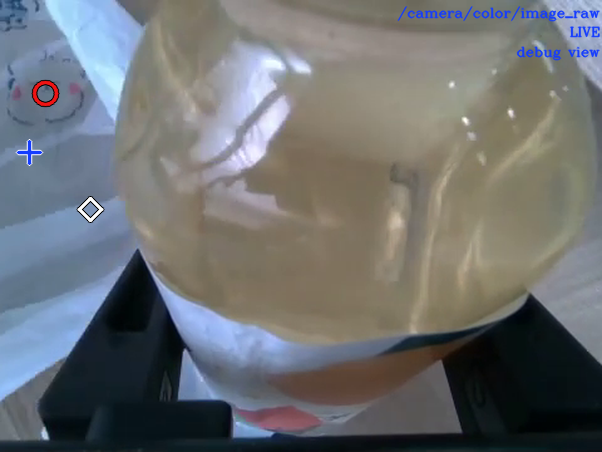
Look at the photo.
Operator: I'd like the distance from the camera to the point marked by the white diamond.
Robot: ~28.0 centimetres
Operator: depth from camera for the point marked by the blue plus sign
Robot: ~29.0 centimetres
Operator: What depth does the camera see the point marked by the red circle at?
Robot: ~30.8 centimetres
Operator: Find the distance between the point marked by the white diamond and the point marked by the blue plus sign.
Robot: ~7.0 centimetres
